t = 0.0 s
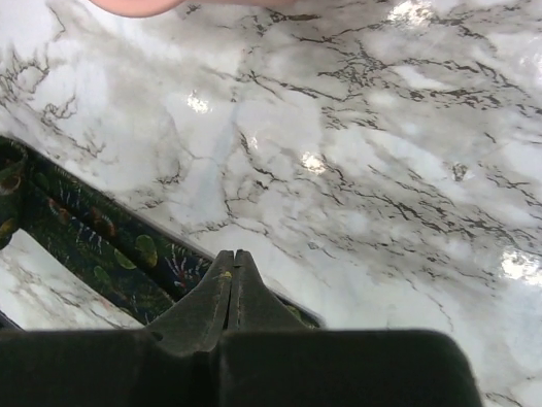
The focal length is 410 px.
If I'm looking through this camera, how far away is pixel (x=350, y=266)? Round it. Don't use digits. Nineteen centimetres.
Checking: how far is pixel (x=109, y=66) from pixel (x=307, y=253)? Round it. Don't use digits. Fourteen centimetres.
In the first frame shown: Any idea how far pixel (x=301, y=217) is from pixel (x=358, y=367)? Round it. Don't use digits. Sixteen centimetres.
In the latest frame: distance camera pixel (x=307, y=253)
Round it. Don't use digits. Nineteen centimetres.
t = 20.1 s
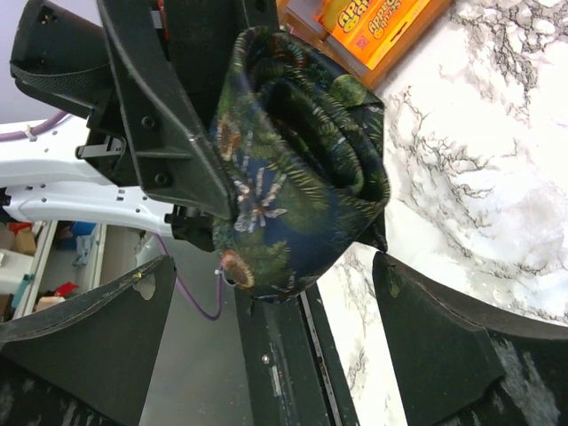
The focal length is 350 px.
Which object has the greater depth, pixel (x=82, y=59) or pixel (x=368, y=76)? Pixel (x=368, y=76).
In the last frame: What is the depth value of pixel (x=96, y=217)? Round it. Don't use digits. Forty-four centimetres.
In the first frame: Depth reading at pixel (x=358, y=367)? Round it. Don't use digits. Three centimetres.
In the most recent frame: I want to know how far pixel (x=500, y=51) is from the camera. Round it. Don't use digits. Thirty-four centimetres.
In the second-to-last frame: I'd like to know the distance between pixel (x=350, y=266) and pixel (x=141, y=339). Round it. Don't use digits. Sixteen centimetres.
